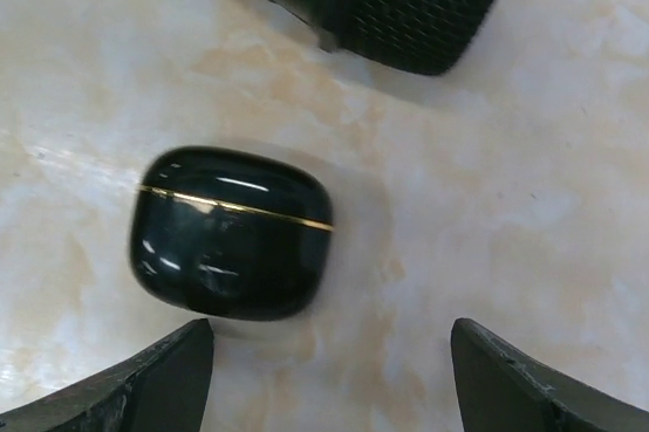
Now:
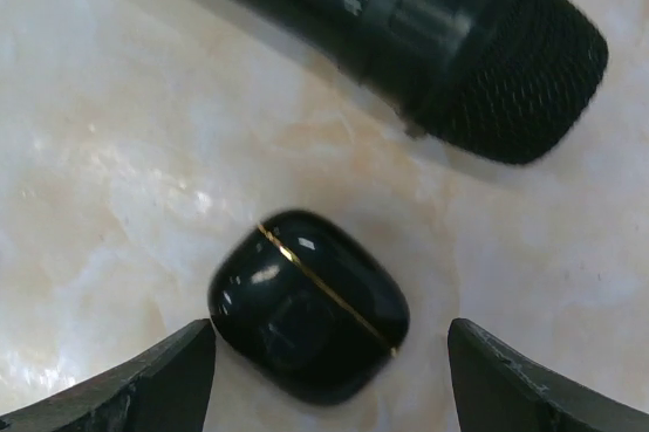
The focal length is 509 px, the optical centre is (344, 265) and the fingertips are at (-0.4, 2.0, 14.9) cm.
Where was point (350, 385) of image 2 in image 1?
[285, 311]
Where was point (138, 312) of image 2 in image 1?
[61, 250]
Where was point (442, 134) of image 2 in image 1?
[357, 47]
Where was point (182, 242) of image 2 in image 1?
[101, 176]
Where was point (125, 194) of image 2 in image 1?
[38, 128]
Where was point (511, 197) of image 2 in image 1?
[440, 117]
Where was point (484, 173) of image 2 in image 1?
[410, 94]
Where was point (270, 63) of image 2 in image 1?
out of view
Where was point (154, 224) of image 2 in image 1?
[70, 157]
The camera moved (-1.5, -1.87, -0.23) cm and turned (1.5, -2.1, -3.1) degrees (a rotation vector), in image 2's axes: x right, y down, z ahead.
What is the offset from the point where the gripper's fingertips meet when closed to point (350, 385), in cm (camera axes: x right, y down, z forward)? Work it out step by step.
In image 1: (285, 311)
Lens distortion: small
Corrected for the turn = (285, 311) rotated by (-1.5, 2.1, 3.1) degrees = (301, 322)
Parallax in y = 322 - 385 = -63 px
Pixels from centre = 322 - 265 = 57 px
Depth = (focal length × move down - pixels from centre × move ahead) / parallax = (509 × (-1.87) - 57 × (-0.23)) / (-63) = (-951.83 - (-13.11)) / (-63) = -938.72 / (-63) = 14.9 cm
Right of the camera = (x - centre x) × depth / focal length = (350 - 344) × 14.9 / 509 = 0.2 cm
Down from the camera = (y - centre y) × depth / focal length = (385 - 265) × 14.9 / 509 = 3.5 cm
Offset = (right, down, depth) - fingertips = (0.2, 3.5, 14.9) - (-0.4, 2.0, 14.9) = (0.6, 1.5, 0.0) cm
Between the fingers? yes
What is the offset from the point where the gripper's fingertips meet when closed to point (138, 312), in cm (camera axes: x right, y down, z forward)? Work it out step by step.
In image 1: (61, 250)
Lens distortion: small
Corrected for the turn = (61, 250) rotated by (-1.5, 2.1, 3.1) degrees = (86, 249)
Parallax in y = 249 - 312 = -63 px
Pixels from centre = 249 - 265 = -16 px
Depth = (focal length × move down - pixels from centre × move ahead) / parallax = (509 × (-1.87) - (-16) × (-0.23)) / (-63) = (-951.83 - 3.68) / (-63) = -955.51 / (-63) = 15.2 cm
Right of the camera = (x - centre x) × depth / focal length = (138 - 344) × 15.2 / 509 = -6.2 cm
Down from the camera = (y - centre y) × depth / focal length = (312 - 265) × 15.2 / 509 = 1.4 cm
Offset = (right, down, depth) - fingertips = (-6.2, 1.4, 15.2) - (-0.4, 2.0, 14.9) = (-5.8, -0.6, 0.3) cm
Between the fingers? no
